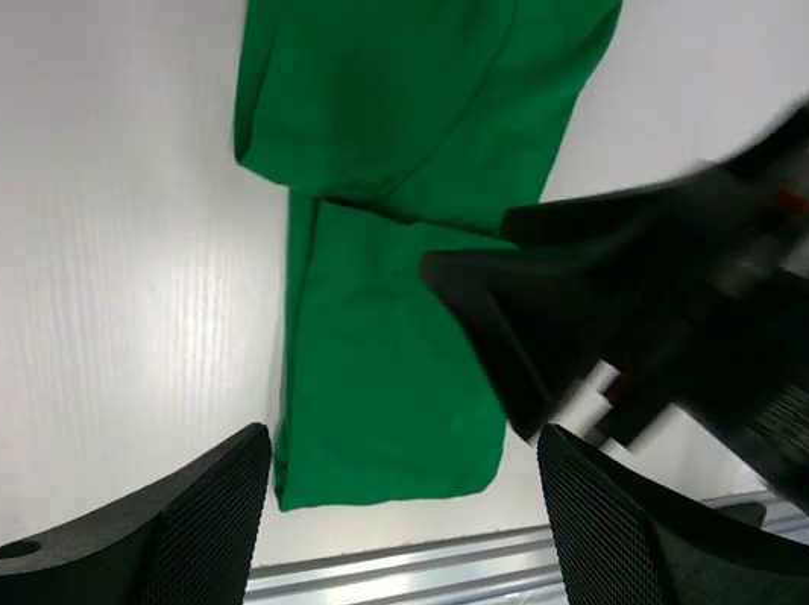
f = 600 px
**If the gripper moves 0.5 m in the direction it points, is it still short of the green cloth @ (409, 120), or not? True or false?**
False.

